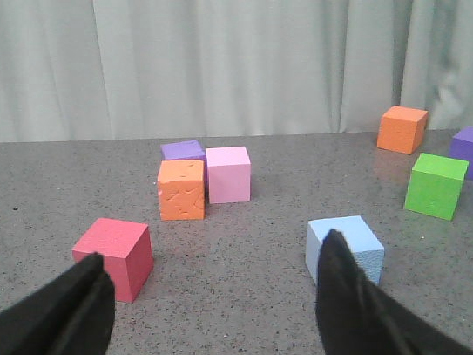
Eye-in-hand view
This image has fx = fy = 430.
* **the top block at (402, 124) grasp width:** 7.6 centimetres
